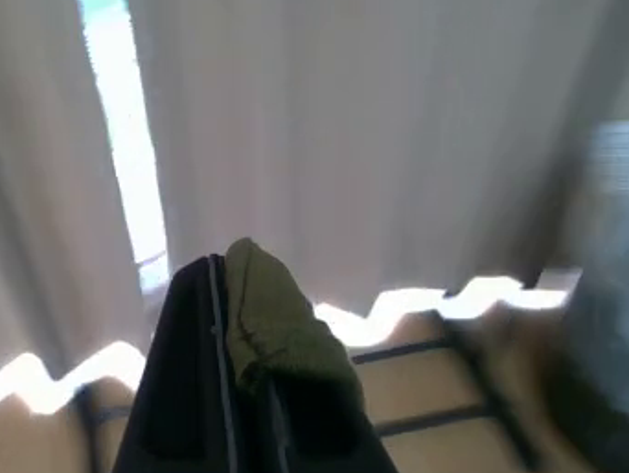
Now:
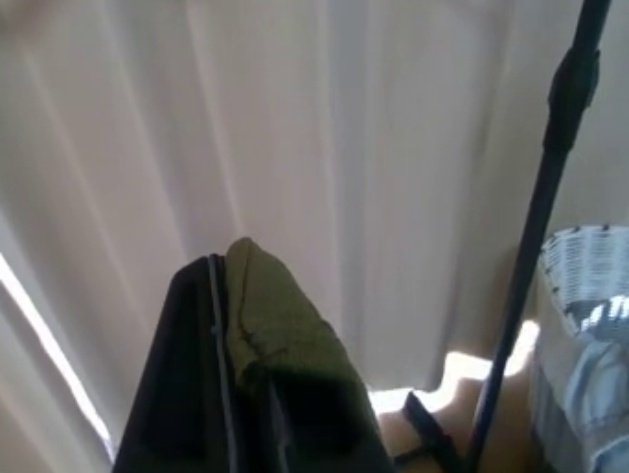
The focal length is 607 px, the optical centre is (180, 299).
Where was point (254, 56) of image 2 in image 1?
out of view
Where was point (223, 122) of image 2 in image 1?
out of view
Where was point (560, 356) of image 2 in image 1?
[610, 216]
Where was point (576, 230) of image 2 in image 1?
out of view
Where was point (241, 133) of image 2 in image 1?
out of view
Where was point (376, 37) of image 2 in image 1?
out of view
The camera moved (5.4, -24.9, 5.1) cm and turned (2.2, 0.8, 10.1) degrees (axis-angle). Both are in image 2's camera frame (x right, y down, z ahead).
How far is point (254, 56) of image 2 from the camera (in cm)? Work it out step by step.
Match in image 1: out of view, so can't triangulate
Depth by eye: about 61.6 cm
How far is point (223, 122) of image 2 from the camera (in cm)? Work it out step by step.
Match in image 1: out of view, so can't triangulate
Depth by eye: about 67.9 cm
